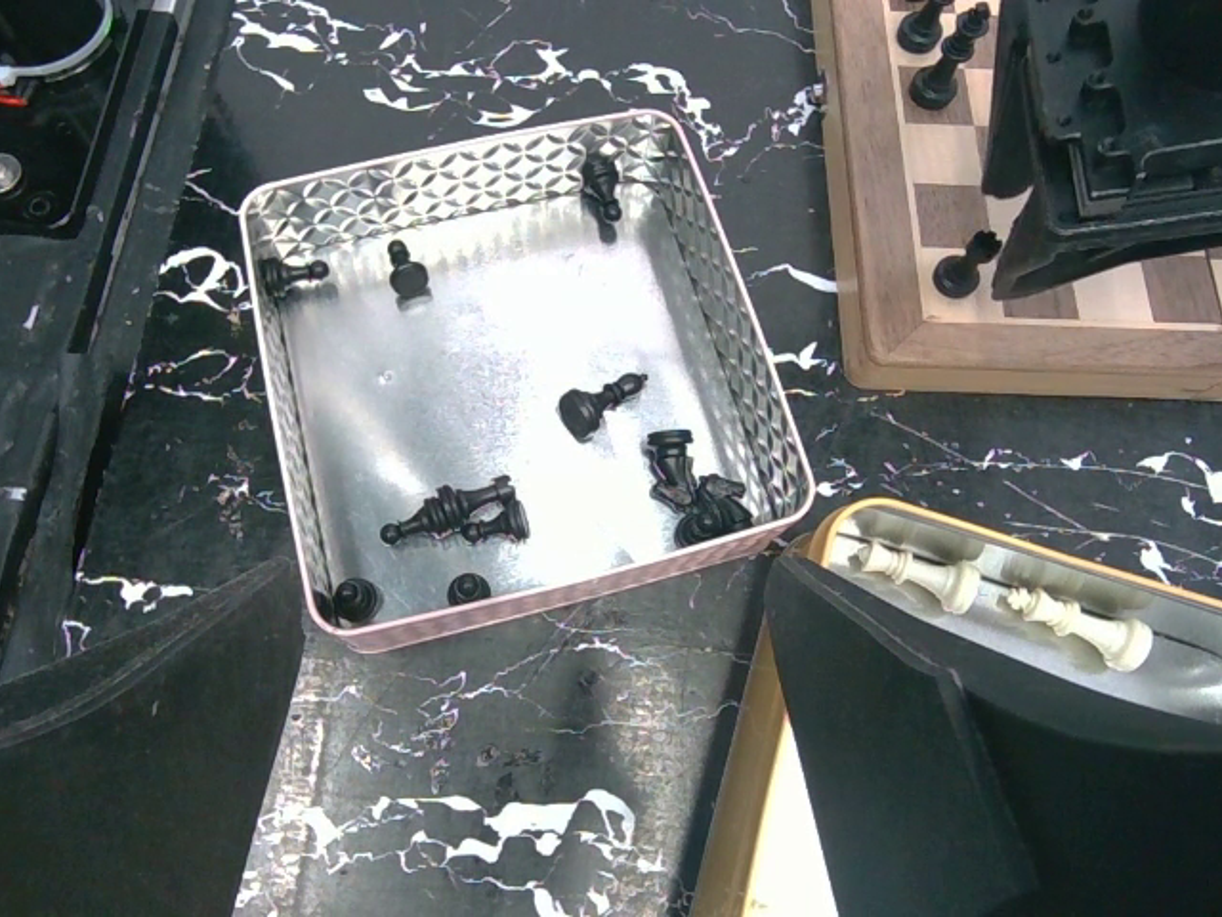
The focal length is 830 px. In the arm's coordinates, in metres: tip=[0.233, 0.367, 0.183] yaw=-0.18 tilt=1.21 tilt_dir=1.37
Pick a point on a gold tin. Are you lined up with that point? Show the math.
Gold tin: at (749, 803)
Going straight down, the gripper lands at: (514, 668)
Offset right in the picture ≈ 0.071 m
Offset up in the picture ≈ -0.045 m
Picture right, in the arm's axes = (cos(yaw), sin(yaw)) = (cos(-0.18), sin(-0.18)) = (0.984, -0.179)
Picture up, in the arm's axes = (-sin(yaw), cos(yaw)) = (0.179, 0.984)
Move = offset right × picture right + offset up × picture up = 0.071 × (0.984, -0.179) + (-0.045) × (0.179, 0.984) = (0.062, -0.057) m
New position = tip + move = (0.233, 0.367) + (0.062, -0.057) = (0.295, 0.310) m
Distance to move = √(0.062² + (-0.057)²) = 0.084 m
Lined up (within 0.02 m)? 0.084 ≥ 0.02, so no
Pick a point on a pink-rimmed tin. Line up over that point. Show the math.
Pink-rimmed tin: at (520, 602)
Going straight down, the gripper lands at: (514, 668)
Offset right in the picture ≈ 0.001 m
Offset up in the picture ≈ 0.017 m
Picture right, in the arm's axes = (cos(yaw), sin(yaw)) = (cos(-0.18), sin(-0.18)) = (0.984, -0.179)
Picture up, in the arm's axes = (-sin(yaw), cos(yaw)) = (0.179, 0.984)
Move = offset right × picture right + offset up × picture up = 0.001 × (0.984, -0.179) + 0.017 × (0.179, 0.984) = (0.004, 0.017) m
New position = tip + move = (0.233, 0.367) + (0.004, 0.017) = (0.237, 0.384) m
Distance to move = √(0.004² + 0.017²) = 0.017 m
Lined up already (within 0.02 m)? 0.017 < 0.02, so yes
